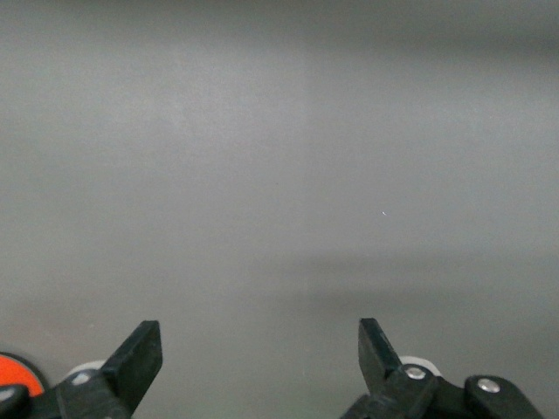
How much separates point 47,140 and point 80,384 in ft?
1.88

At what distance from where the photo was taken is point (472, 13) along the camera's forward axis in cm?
54.7

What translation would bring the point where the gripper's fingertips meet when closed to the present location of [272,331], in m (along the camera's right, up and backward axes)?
(-0.008, -0.149, -0.441)

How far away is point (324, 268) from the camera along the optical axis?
59.4 cm

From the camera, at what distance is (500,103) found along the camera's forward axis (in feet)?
1.86

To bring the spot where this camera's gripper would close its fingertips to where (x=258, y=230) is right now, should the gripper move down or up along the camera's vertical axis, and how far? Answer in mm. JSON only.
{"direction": "up", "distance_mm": 34}

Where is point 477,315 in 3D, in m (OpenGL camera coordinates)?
(0.358, -0.188, -0.616)

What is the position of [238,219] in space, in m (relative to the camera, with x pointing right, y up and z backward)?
(-0.075, -0.011, -0.577)

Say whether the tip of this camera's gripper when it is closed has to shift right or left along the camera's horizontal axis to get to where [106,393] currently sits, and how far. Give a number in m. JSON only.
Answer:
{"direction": "left", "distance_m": 0.041}

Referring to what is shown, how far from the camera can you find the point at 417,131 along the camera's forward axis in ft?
1.87

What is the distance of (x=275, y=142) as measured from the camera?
563mm

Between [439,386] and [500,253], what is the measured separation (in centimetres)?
60.6

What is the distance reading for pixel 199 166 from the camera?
22.18 inches

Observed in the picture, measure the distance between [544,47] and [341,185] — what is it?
1.332ft

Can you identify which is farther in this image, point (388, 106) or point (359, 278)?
point (359, 278)

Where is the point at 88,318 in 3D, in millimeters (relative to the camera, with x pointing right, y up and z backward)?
(-340, -184, -590)

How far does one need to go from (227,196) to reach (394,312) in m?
0.36

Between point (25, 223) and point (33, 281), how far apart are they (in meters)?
0.10

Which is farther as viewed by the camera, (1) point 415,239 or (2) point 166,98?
(1) point 415,239

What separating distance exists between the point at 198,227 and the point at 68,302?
0.27m

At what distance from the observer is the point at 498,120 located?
0.57 m

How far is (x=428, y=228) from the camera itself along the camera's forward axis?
592mm

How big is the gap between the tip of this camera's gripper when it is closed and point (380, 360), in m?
0.07

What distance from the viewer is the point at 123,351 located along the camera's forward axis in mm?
123

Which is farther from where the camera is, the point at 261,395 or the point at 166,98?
the point at 261,395
